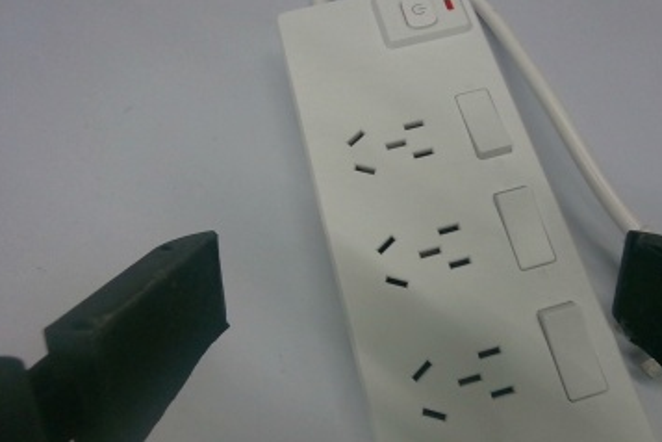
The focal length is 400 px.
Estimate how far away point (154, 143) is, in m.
0.187
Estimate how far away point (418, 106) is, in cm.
16.1
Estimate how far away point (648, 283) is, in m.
0.083
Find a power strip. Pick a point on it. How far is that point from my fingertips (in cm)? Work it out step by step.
Where the fingertips would meet: at (411, 242), depth ≈ 11.2 cm
Power strip: at (451, 238), depth ≈ 14.5 cm
Ahead = object depth - fingertip depth = 14.5 - 11.2 = 3.3 cm
Right of the fingertips ≈ 1.7 cm
Down from the fingertips ≈ 0.1 cm
Distance = sqrt(ahead^2 + right^2 + down^2) = sqrt(3.3^2 + 1.7^2 + 0.1^2) = 3.7 cm
